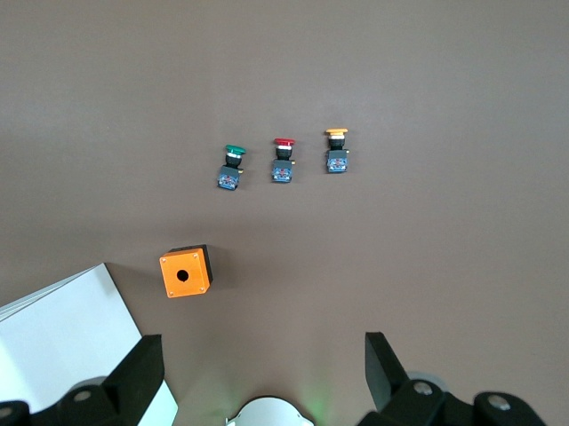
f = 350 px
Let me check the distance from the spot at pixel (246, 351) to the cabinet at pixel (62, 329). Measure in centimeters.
~34.4 centimeters
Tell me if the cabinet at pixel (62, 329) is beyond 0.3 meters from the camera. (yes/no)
yes
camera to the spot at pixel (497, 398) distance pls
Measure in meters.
~0.096 meters
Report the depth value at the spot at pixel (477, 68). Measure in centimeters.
~61.2 centimeters
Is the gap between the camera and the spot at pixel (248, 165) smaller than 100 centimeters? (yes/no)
yes
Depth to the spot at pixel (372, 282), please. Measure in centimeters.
~68.5 centimeters
